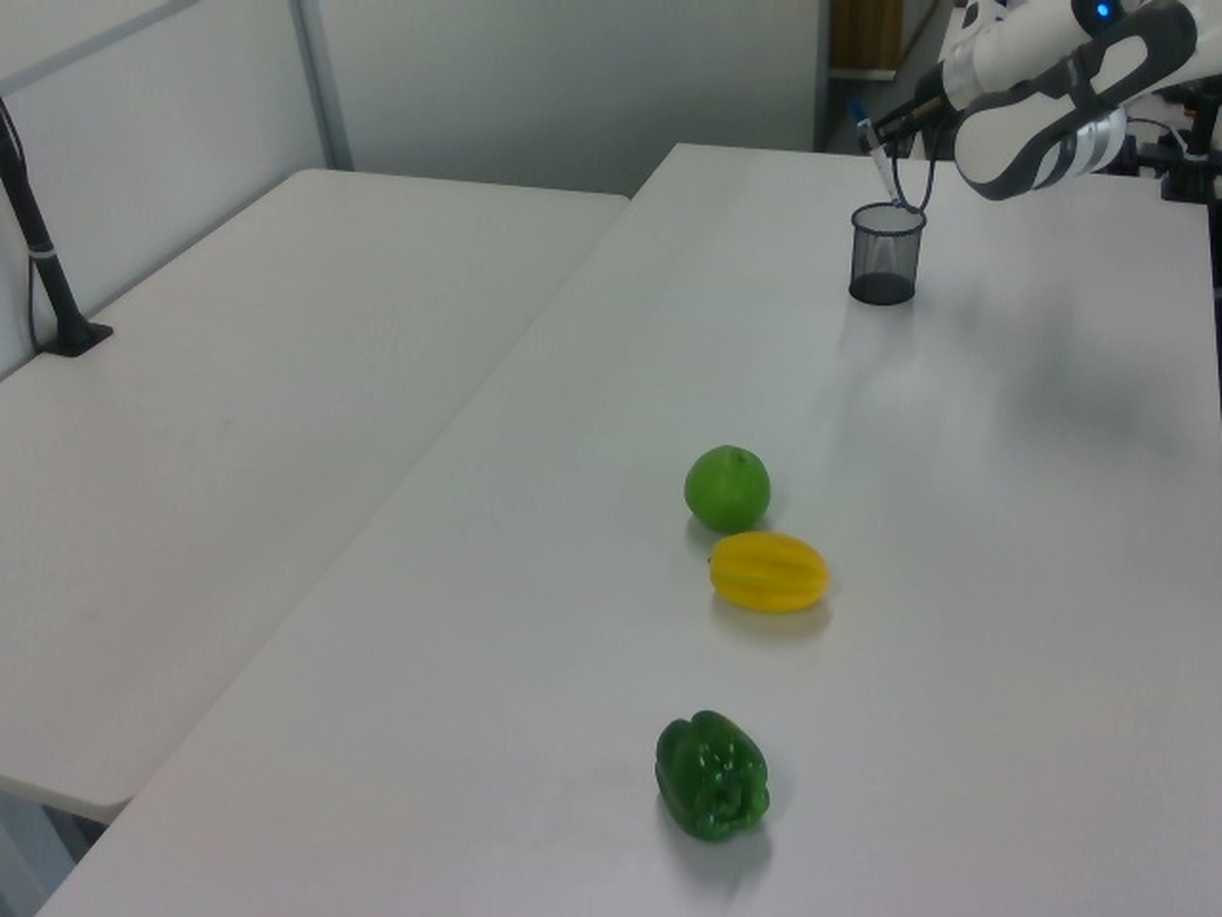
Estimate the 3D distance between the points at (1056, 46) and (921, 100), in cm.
19.1
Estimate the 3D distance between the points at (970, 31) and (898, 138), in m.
0.16
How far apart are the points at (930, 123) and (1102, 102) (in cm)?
29.2
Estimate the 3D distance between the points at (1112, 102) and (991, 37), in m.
0.21
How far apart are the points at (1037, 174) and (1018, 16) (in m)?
0.17
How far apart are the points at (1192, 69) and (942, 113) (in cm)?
32.4
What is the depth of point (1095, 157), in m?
1.14
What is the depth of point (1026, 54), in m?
1.14
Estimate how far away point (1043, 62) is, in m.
1.13
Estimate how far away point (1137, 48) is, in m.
0.98
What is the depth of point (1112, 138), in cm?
113.7
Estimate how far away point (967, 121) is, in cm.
112.2
